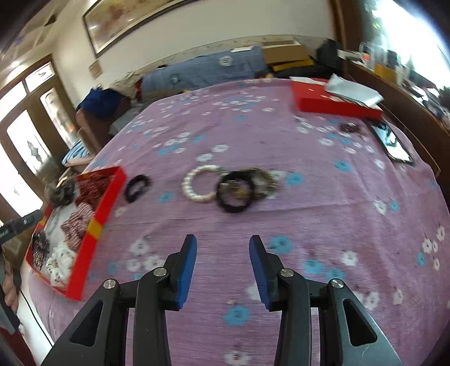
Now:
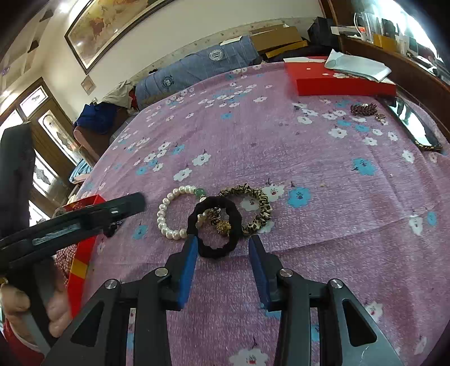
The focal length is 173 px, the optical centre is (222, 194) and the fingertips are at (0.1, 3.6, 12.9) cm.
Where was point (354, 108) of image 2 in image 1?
[342, 126]
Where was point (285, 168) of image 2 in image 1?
[286, 161]
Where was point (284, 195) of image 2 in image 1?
[285, 177]
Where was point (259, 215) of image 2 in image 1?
[267, 188]
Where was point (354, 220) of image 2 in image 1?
[333, 197]
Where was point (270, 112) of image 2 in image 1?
[276, 121]
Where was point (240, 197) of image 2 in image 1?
[253, 175]
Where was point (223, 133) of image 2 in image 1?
[237, 131]
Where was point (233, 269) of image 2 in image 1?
[248, 221]
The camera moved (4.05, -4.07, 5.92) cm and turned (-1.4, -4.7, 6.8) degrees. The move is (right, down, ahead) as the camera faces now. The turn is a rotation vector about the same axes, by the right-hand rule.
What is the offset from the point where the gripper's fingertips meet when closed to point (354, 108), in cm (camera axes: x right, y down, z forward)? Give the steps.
In image 1: (342, 126)
Lens distortion: too large to triangulate
Depth by eye ≈ 18.1 cm
Right of the camera ≈ 20.2 cm
Down from the camera ≈ -13.1 cm
From the fingertips = (right, down, depth) - fingertips = (20.2, -13.1, 18.1) - (0.1, 3.6, 12.9) = (20.1, -16.7, 5.2) cm
Would the fingertips close on that exact spot? no
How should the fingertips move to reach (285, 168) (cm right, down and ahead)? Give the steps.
In image 1: (286, 161)
Lens distortion: too large to triangulate
Depth by eye ≈ 17.7 cm
Right of the camera ≈ 6.9 cm
Down from the camera ≈ -2.8 cm
From the fingertips = (right, down, depth) - fingertips = (6.9, -2.8, 17.7) - (0.1, 3.6, 12.9) = (6.8, -6.4, 4.8) cm
Would the fingertips close on that exact spot? no
